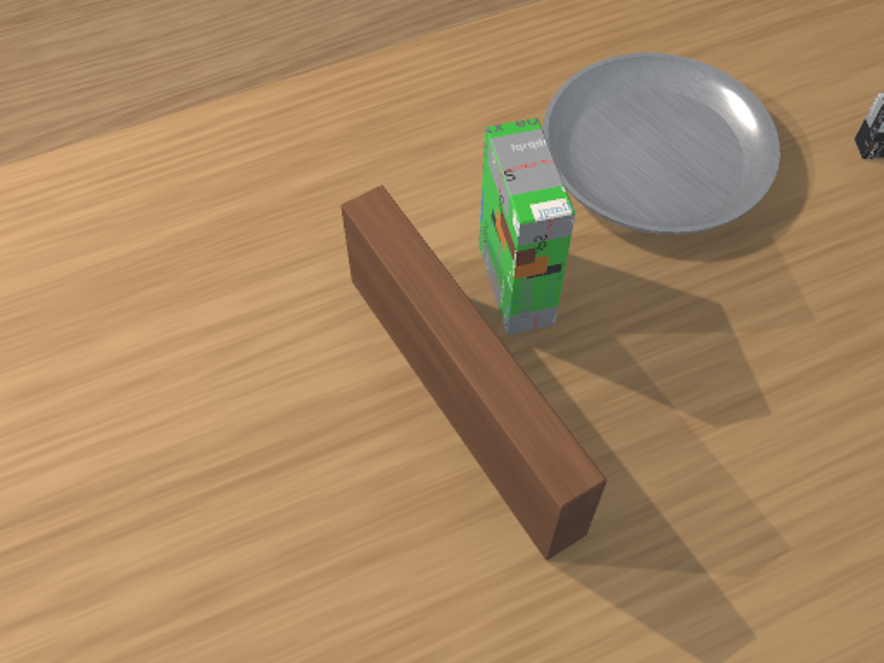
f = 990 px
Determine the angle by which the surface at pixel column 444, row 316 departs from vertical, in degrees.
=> 90
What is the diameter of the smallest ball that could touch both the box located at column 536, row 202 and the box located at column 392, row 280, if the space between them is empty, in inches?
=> 1.2
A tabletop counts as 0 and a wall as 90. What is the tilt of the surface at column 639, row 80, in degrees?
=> 31
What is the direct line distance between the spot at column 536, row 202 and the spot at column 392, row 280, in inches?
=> 3.1
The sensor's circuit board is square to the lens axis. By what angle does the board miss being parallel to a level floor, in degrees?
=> 31
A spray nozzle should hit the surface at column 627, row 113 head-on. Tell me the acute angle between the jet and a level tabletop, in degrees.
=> 90
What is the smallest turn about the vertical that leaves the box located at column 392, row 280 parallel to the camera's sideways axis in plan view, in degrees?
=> 58
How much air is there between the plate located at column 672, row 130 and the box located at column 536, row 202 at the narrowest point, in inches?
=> 1.3
